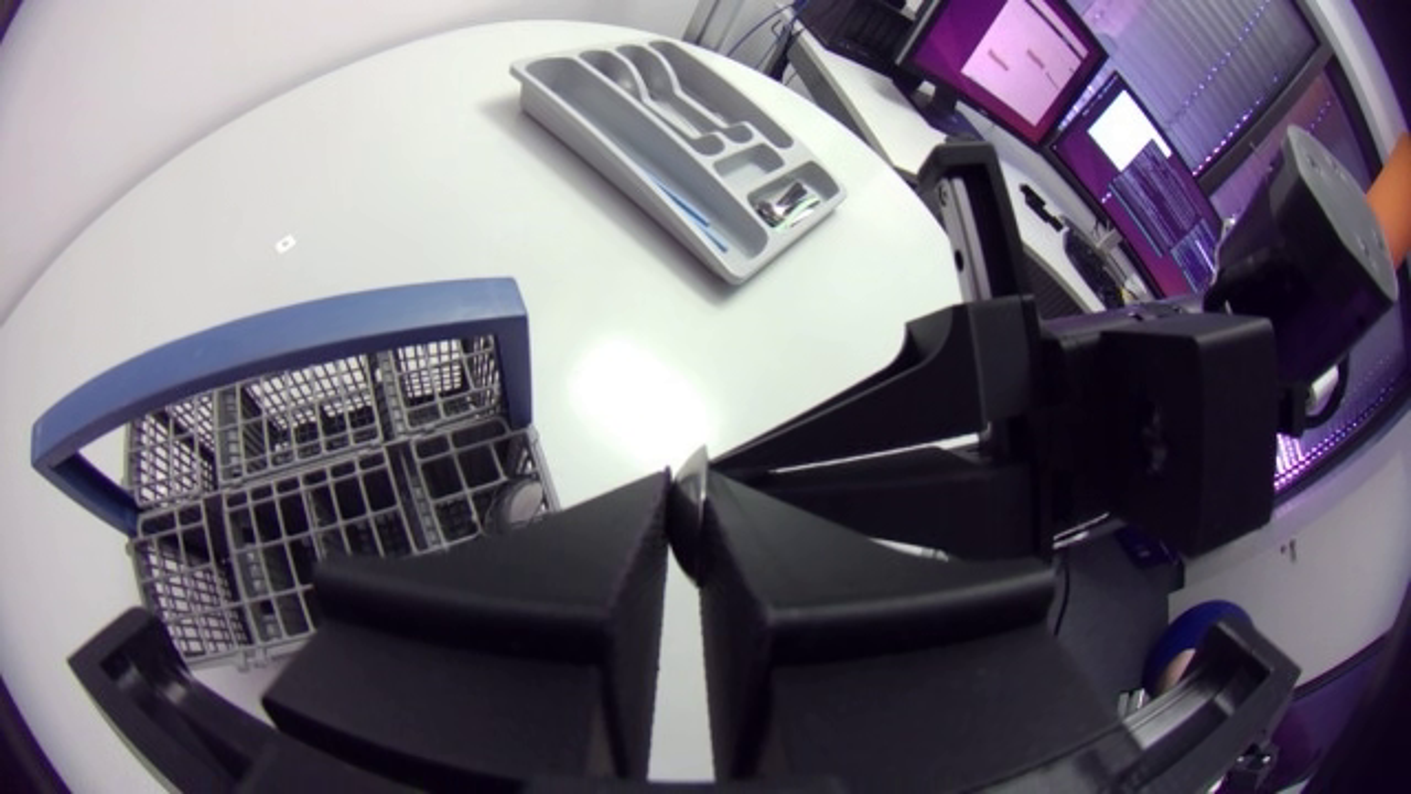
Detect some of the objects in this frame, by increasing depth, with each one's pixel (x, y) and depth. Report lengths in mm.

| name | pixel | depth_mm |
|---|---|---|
| gray cutlery tray | [695, 153] | 502 |
| computer monitor | [1021, 65] | 921 |
| black keyboard | [1085, 259] | 1097 |

